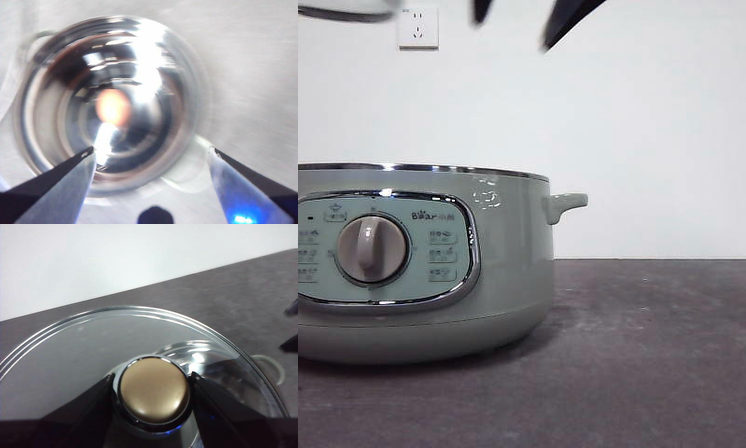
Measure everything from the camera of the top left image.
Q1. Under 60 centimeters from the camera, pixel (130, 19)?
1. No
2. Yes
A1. 2

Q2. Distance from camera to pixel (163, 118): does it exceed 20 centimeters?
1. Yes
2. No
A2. 1

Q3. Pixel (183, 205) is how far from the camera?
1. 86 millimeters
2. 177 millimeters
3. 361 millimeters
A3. 3

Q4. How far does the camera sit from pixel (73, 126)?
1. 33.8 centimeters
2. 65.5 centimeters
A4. 1

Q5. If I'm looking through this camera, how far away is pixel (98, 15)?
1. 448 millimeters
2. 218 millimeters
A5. 1

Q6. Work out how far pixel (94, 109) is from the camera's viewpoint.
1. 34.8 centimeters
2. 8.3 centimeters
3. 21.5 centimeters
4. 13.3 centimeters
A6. 1

